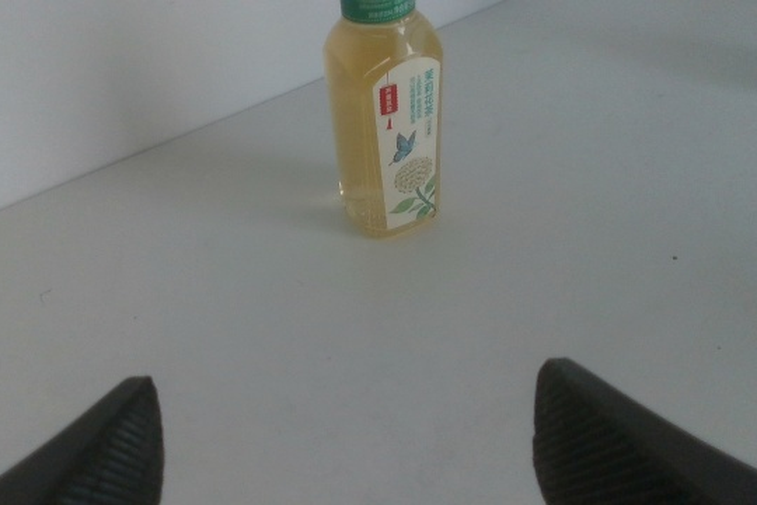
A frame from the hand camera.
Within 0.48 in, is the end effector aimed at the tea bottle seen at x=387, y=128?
nope
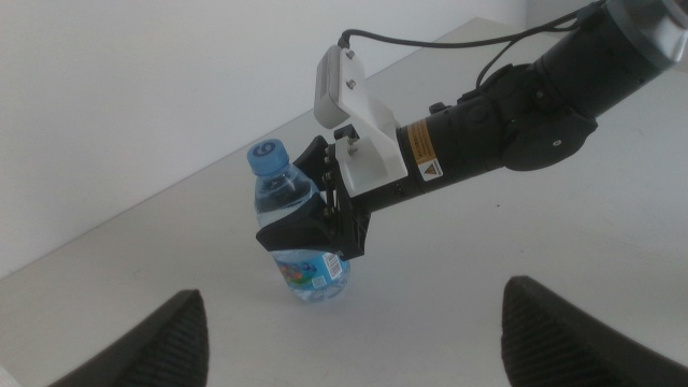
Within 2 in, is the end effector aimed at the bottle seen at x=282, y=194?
nope
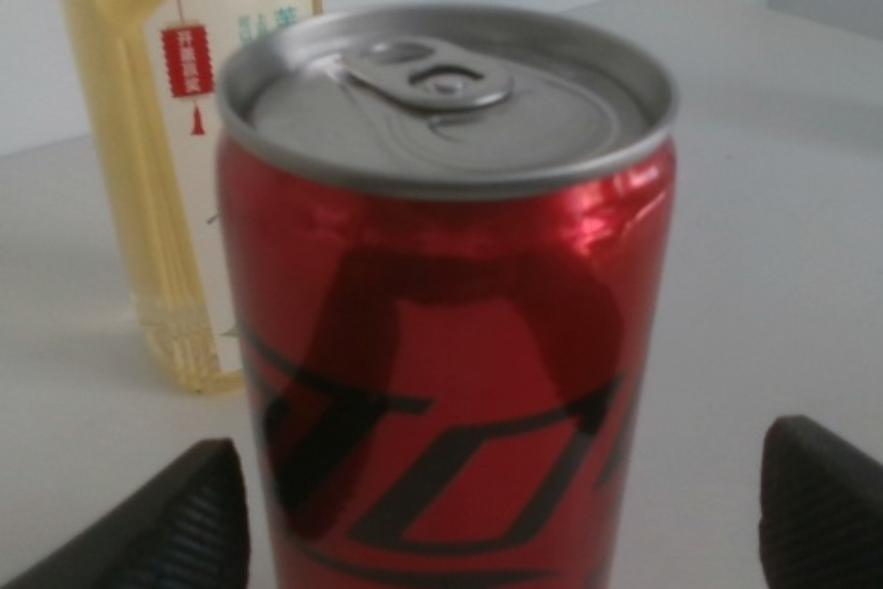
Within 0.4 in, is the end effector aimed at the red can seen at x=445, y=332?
nope
